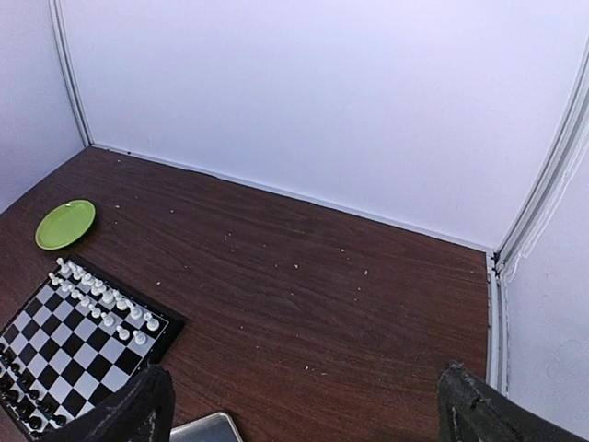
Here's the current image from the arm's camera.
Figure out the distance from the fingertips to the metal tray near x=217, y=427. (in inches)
11.7in
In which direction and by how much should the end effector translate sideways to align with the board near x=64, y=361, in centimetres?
left 33.1cm
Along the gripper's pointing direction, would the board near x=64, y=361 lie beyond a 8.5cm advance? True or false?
true
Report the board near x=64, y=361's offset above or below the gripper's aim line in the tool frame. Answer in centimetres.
down 22.5cm
